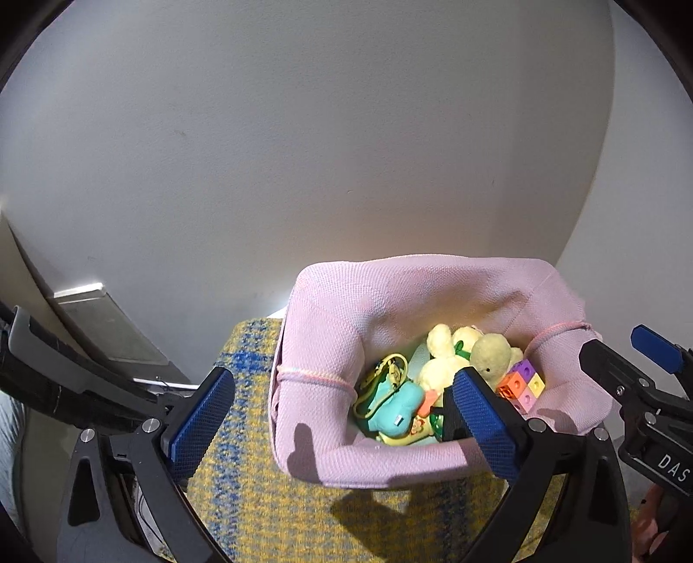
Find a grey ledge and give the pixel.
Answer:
(99, 320)

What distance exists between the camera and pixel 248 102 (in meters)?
0.212

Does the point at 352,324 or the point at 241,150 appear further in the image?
the point at 241,150

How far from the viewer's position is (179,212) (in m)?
0.304

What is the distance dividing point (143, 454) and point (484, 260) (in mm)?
304

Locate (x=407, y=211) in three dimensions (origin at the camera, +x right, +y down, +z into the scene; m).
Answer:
(0.083, -0.104, 0.322)

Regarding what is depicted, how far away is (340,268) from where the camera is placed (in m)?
0.260

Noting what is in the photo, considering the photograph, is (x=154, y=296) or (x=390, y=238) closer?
(x=390, y=238)

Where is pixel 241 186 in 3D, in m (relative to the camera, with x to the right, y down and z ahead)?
(-0.122, -0.129, 0.287)

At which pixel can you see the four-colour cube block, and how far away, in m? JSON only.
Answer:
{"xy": [522, 385], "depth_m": 0.197}

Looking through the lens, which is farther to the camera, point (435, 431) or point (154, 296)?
point (154, 296)

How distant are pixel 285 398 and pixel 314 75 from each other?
0.958ft

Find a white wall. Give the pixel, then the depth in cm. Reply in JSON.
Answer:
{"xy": [346, 151], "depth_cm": 26.4}

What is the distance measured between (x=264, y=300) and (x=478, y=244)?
35.8cm

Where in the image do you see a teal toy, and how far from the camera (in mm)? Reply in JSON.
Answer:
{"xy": [396, 409], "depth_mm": 235}

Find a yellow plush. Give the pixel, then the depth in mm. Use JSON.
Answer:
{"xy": [459, 351], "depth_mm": 274}

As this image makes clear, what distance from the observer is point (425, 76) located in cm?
19.5

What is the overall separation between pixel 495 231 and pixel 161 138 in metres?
0.471

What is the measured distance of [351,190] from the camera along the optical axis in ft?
0.986

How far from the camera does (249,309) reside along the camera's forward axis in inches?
17.94

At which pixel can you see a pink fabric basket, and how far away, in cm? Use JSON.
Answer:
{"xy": [390, 286], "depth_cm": 25.1}

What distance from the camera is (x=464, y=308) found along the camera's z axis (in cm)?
27.7

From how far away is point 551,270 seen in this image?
239 mm
